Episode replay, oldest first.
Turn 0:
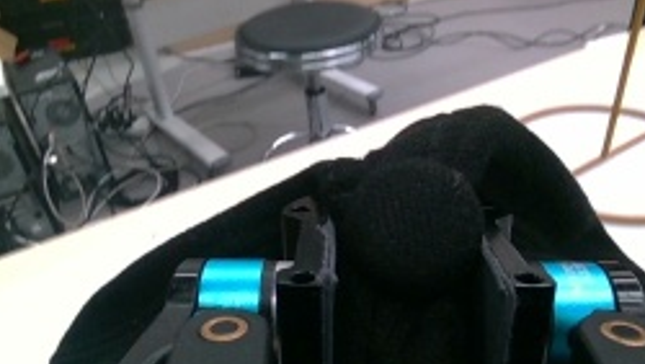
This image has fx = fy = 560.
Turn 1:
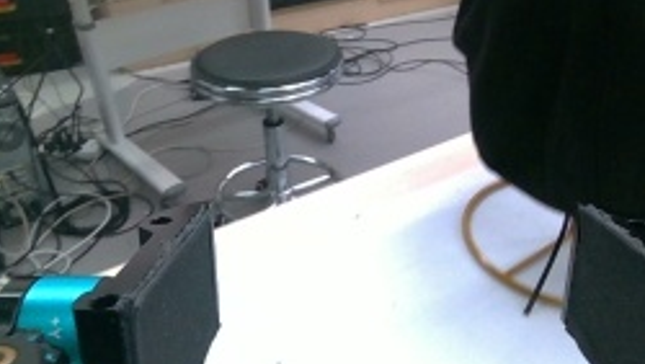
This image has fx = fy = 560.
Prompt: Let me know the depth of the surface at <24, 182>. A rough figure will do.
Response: 1.4m

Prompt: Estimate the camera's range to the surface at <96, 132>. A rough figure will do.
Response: 1.8m

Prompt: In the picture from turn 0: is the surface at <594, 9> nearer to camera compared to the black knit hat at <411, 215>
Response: no

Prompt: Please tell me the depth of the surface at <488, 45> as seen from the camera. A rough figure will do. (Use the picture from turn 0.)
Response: 2.3m

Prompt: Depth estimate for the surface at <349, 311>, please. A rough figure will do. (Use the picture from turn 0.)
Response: 0.1m

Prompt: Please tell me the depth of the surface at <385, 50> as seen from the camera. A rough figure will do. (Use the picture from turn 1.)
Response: 2.5m

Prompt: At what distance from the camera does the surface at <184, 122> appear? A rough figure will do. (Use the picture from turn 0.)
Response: 1.8m

